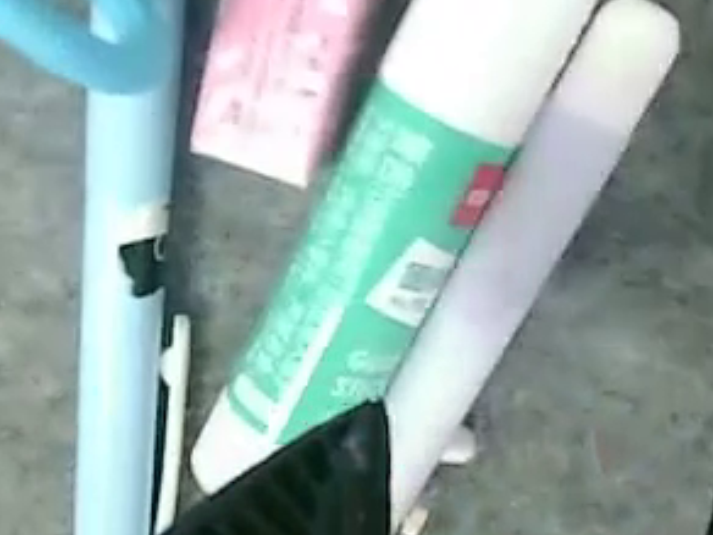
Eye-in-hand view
Question: Guess how far point (653, 47) is from the lens.
[1] 67 millimeters
[2] 138 millimeters
Answer: 2

Question: Which of point (62, 328) and the green-and-white glue stick near (379, 257) is at the front, depth-wise?
[1] point (62, 328)
[2] the green-and-white glue stick near (379, 257)
Answer: 2

Question: What is the depth value of the pale blue pen near (125, 223)?
[1] 162 millimeters
[2] 88 millimeters
Answer: 1

Question: Need the farther of point (150, 318) and point (484, 106) from the camera.
[1] point (150, 318)
[2] point (484, 106)
Answer: 1

Question: What's the distance to point (667, 113) from the camera position?
[1] 101 millimeters
[2] 157 millimeters
Answer: 2

